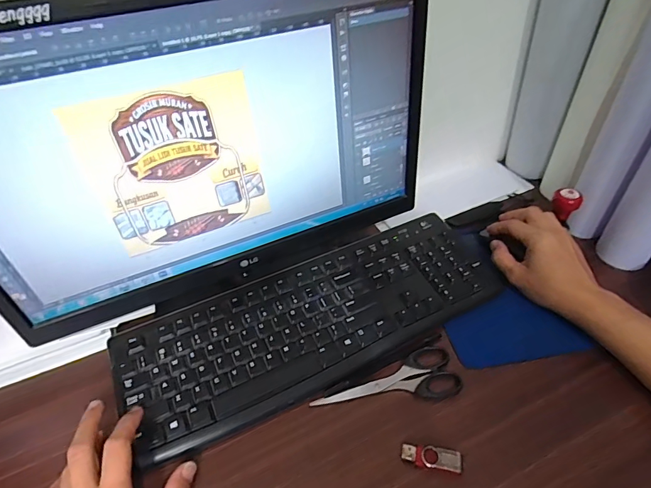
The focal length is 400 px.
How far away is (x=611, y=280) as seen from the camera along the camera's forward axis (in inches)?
20.97

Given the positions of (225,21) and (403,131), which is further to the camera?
(403,131)

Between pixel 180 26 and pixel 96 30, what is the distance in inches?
2.17

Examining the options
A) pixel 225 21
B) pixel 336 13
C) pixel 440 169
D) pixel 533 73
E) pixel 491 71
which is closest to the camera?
pixel 225 21

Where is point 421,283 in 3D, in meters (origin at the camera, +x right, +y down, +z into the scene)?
(0.118, 0.049, 0.488)

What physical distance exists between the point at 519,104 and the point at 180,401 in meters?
0.632

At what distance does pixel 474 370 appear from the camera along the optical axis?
424 millimetres

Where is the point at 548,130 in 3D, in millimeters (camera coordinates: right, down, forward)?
(343, -174, 612)

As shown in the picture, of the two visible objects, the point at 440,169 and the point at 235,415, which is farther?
the point at 440,169

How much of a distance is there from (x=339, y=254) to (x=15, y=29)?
14.42 inches

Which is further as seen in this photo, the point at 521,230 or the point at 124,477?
the point at 521,230

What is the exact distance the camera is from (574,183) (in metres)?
0.566

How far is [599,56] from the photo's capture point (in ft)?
1.642

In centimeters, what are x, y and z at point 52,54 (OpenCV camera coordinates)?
(-18.4, -12.7, 27.5)

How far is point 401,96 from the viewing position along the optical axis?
16.24 inches

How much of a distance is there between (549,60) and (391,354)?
0.457 meters

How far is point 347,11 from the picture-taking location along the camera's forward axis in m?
0.341

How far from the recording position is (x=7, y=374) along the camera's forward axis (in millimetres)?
441

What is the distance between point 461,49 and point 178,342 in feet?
2.097

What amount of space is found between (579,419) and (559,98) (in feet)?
1.430

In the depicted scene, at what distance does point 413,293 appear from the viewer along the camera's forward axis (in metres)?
0.479

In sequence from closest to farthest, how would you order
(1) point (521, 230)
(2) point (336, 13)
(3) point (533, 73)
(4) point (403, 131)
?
1. (2) point (336, 13)
2. (4) point (403, 131)
3. (1) point (521, 230)
4. (3) point (533, 73)

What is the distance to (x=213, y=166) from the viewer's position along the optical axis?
1.210ft
